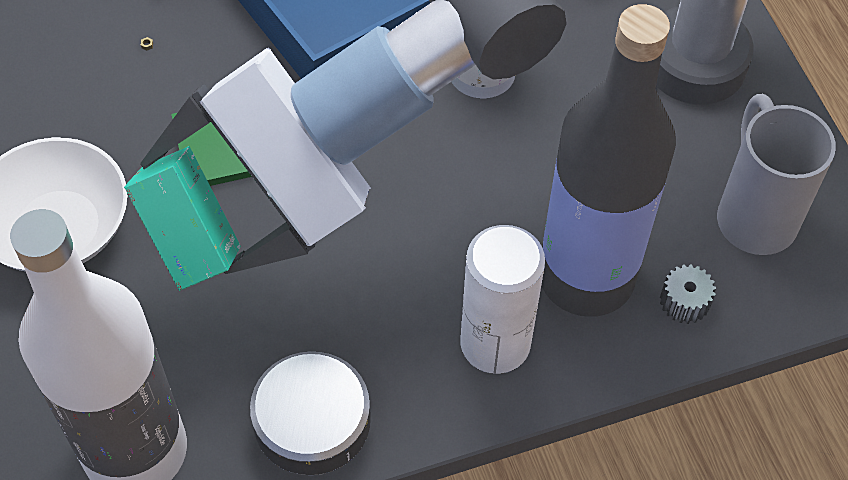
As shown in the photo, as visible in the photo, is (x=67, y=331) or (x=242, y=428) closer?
(x=67, y=331)

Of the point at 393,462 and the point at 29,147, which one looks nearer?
the point at 393,462

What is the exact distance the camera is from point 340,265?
42.32 inches

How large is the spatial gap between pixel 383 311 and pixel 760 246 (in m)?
0.298

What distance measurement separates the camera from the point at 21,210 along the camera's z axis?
1.092 meters

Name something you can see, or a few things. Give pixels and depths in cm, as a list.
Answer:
- bottle [610, 175]: 89.1 cm
- bowl [64, 190]: 110.3 cm

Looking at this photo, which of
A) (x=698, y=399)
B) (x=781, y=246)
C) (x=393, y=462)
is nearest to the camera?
(x=393, y=462)

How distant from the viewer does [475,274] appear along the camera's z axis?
921 millimetres

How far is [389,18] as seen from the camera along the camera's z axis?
3.731ft

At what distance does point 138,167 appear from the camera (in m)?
1.120

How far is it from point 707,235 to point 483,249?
0.812ft

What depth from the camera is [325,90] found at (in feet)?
2.972

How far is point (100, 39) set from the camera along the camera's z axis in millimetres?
1187

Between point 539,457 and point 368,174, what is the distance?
842 millimetres

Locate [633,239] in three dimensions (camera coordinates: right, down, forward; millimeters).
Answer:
(147, 0, 964)

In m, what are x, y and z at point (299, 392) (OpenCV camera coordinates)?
(-0.089, 0.109, 0.981)

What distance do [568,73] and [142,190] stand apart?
411 millimetres

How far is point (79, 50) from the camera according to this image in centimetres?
118.1
